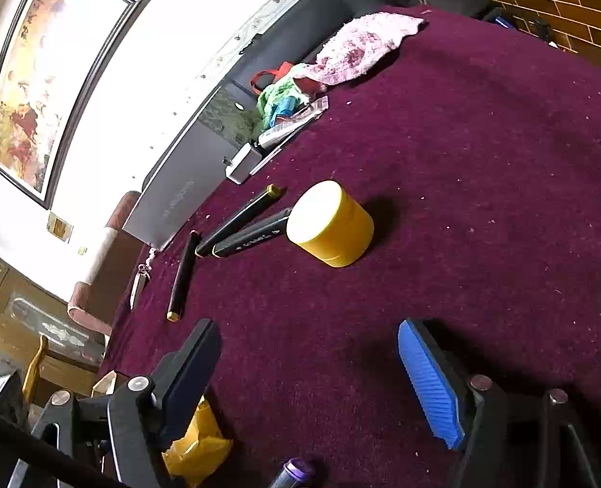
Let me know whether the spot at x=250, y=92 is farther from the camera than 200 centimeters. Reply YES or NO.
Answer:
NO
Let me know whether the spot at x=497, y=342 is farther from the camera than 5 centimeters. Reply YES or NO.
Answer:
YES
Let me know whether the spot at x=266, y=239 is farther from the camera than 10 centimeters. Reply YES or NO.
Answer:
YES
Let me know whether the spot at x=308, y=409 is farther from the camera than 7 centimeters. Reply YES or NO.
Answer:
YES
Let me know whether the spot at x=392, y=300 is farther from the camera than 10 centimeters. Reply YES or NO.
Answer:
YES
